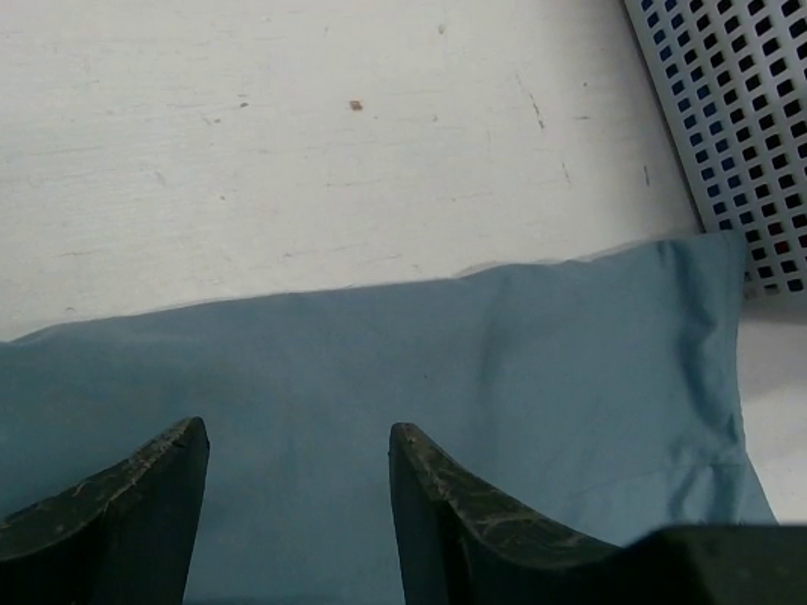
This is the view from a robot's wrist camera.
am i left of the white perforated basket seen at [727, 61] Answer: yes
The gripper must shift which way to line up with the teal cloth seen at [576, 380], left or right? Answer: Right, no doubt.
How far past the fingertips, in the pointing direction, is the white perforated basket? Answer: Roughly 23.5 centimetres.
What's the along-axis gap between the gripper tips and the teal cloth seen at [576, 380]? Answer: 10.5 centimetres more.
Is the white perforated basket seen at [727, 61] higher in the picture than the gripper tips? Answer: Yes.
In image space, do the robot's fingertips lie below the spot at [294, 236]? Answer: Yes.
